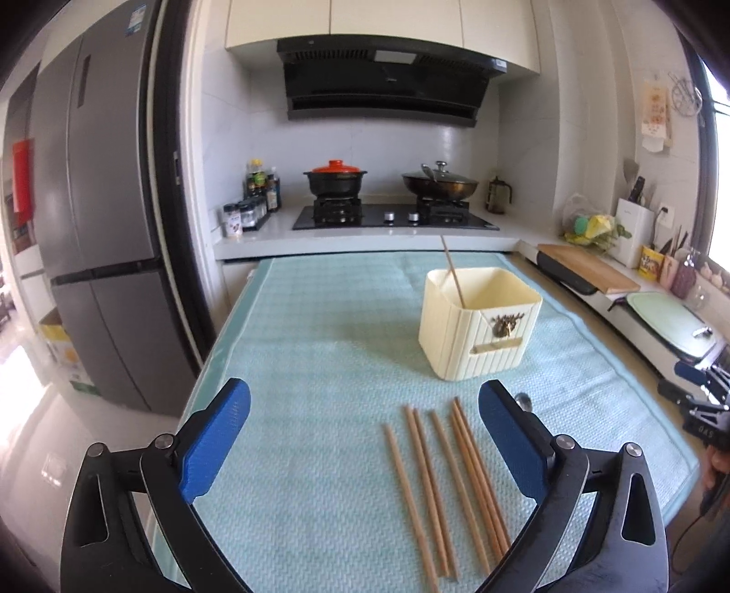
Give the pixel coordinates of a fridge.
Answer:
[91,228]

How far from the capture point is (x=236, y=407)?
9.8 cm

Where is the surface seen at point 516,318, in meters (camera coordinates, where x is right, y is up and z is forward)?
(0.212, -0.023, 0.349)

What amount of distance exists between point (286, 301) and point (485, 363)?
0.42 meters

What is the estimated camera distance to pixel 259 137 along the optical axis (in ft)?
3.63

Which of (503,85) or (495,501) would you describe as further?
(503,85)

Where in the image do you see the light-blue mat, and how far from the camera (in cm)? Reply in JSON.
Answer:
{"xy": [310, 342], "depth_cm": 47.3}

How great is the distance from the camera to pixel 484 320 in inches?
13.45

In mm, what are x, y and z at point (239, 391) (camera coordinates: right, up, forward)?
(-50, -36, 102)

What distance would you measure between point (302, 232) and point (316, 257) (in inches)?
4.60

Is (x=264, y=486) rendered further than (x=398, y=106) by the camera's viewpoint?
No

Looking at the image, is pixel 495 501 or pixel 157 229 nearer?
pixel 495 501

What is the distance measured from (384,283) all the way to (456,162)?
3.219ft

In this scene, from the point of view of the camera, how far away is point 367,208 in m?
1.17

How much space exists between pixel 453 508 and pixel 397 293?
47.7 cm

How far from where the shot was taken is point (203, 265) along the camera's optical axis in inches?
29.62

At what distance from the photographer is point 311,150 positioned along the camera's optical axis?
46.29 inches

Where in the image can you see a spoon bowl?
(524, 402)

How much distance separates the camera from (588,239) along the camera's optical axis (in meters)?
0.79

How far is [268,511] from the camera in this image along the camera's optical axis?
8.70 inches

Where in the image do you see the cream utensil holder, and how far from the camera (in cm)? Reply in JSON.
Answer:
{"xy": [479, 335], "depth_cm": 35.4}
